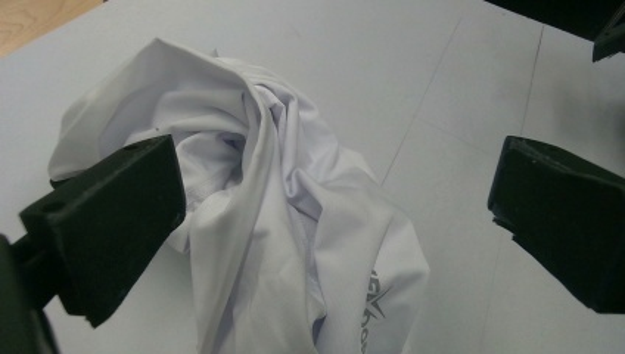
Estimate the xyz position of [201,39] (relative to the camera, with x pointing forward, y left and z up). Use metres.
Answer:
(0.293, 0.102, 0.127)

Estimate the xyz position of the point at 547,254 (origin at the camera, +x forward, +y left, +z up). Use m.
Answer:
(0.072, -0.053, -0.017)

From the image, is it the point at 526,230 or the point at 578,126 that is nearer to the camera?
the point at 526,230

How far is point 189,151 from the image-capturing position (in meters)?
0.151

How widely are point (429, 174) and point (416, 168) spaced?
0.011m

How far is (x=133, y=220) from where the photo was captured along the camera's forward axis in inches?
2.77

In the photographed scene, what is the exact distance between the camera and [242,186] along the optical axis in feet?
0.411

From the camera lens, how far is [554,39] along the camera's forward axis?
14.86 inches

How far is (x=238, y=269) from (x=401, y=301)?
0.267ft

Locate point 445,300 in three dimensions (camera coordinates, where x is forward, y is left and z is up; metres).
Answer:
(0.198, -0.083, -0.076)

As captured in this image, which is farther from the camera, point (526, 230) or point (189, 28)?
point (189, 28)

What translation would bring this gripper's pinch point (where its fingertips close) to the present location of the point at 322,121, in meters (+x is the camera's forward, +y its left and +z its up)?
(0.091, -0.001, 0.030)

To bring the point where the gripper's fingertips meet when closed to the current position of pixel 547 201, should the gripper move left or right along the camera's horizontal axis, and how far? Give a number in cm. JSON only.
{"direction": "right", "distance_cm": 4.8}

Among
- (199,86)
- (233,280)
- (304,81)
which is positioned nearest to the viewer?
(233,280)

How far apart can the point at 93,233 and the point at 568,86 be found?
42.8 centimetres

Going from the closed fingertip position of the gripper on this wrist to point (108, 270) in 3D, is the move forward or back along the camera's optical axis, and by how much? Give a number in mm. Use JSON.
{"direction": "back", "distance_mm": 44}

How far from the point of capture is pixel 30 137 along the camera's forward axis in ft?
0.705

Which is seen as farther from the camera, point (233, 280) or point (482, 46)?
point (482, 46)

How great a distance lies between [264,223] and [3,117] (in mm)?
224

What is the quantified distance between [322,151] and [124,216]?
13.8 centimetres

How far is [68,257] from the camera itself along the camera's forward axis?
0.182ft

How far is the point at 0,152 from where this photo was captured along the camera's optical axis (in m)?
0.207

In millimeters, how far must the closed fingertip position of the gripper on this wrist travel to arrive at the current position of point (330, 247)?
45

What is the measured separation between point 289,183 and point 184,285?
0.294ft

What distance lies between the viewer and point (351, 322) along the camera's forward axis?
12.6cm

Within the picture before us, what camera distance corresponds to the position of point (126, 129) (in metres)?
0.157

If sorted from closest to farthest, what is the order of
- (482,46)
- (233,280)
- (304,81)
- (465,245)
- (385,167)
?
(233,280), (465,245), (385,167), (304,81), (482,46)
